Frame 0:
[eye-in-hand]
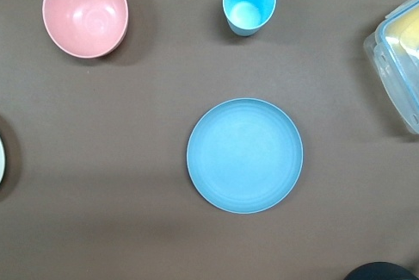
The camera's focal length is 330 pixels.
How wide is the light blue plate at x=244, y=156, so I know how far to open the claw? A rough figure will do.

Approx. 205 millimetres

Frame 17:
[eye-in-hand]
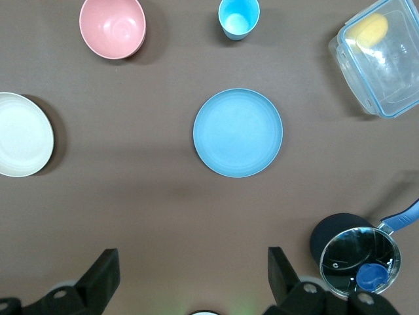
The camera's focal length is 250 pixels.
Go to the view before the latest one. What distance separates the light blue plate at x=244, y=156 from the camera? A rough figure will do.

Approx. 595 millimetres

